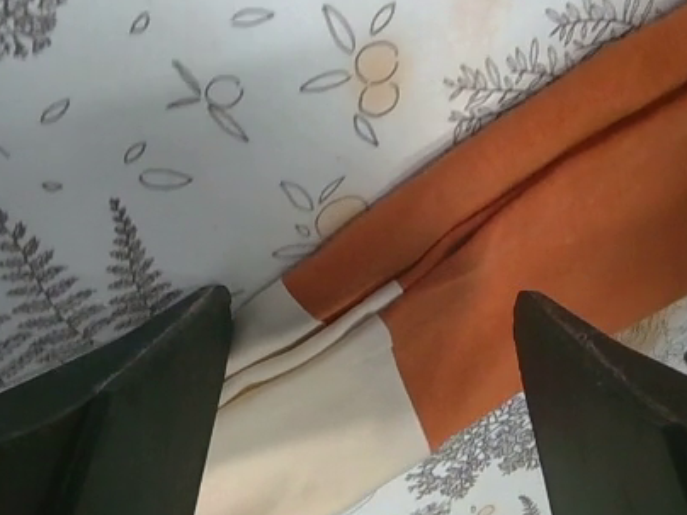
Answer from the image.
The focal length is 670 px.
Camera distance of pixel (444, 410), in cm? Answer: Depth: 19.1 cm.
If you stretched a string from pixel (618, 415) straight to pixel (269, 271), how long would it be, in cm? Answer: Around 8.8 cm, point to point.
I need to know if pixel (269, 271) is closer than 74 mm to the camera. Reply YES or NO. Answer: NO
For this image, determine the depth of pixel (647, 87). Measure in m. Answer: Looks like 0.153 m.
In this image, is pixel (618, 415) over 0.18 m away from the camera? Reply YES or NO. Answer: NO
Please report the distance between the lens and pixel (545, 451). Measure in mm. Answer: Roughly 124 mm.
